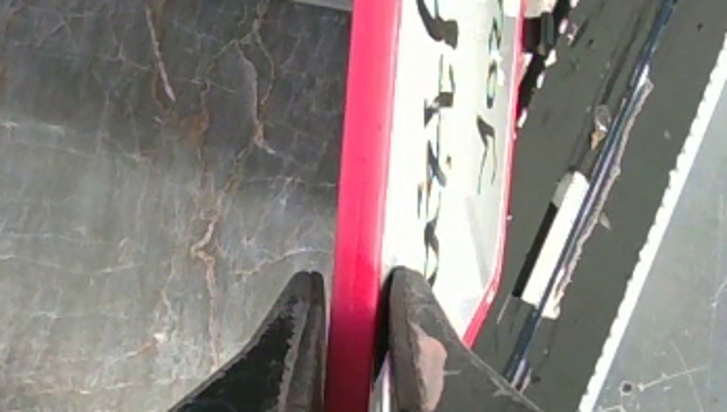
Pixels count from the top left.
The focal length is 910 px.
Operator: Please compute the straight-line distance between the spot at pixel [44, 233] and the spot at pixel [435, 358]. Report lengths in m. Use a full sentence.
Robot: The spot at pixel [435, 358] lies at a distance from the spot at pixel [44, 233] of about 0.23 m.
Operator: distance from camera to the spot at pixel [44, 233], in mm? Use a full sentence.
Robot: From the viewpoint of this photo, the spot at pixel [44, 233] is 306 mm away.
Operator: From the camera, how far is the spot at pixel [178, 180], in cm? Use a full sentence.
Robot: The z-distance from the camera to the spot at pixel [178, 180] is 33 cm.
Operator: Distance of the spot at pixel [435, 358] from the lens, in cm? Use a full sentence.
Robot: Seen from the camera, the spot at pixel [435, 358] lies at a depth of 10 cm.
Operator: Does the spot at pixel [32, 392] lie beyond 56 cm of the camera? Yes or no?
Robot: no
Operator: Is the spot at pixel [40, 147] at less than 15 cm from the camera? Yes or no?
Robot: no
